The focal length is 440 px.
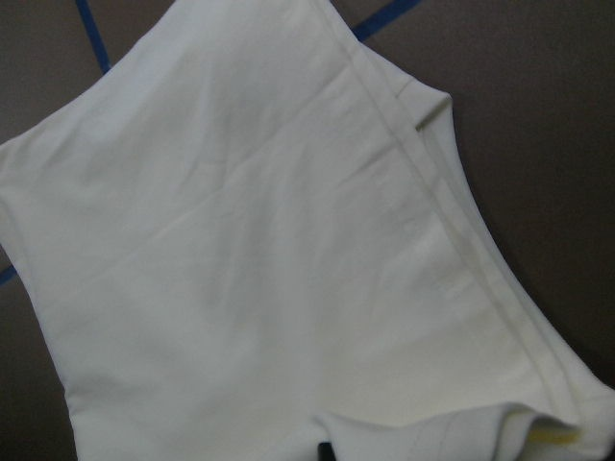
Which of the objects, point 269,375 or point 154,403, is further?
point 154,403

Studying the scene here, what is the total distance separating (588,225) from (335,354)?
0.480 feet

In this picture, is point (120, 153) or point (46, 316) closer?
point (120, 153)

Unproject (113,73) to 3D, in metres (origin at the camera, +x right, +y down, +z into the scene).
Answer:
(-0.142, -0.113, 0.323)

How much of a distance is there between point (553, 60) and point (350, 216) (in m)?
0.128

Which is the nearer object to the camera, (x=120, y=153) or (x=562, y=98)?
(x=562, y=98)

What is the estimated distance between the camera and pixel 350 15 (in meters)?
0.256

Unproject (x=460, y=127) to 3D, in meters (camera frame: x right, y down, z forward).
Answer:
(0.079, -0.053, 0.232)

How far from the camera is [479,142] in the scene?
0.228 m

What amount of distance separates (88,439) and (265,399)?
0.154 meters

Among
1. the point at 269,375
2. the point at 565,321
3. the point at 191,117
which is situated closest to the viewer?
the point at 565,321

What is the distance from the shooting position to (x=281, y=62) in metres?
0.274

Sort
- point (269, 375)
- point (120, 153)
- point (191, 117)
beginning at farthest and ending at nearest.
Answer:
point (120, 153) → point (191, 117) → point (269, 375)

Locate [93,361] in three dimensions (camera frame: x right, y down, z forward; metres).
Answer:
(-0.158, 0.097, 0.326)

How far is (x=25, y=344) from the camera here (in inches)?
14.02

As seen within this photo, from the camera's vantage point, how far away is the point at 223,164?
29.0cm

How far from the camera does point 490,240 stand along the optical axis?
0.226 metres

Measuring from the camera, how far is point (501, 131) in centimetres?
22.5

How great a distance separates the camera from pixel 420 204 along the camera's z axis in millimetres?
239

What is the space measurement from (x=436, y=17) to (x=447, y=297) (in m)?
0.149

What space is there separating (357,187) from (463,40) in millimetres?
94

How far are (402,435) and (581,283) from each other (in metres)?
0.119

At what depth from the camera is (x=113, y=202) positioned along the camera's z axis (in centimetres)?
32.4
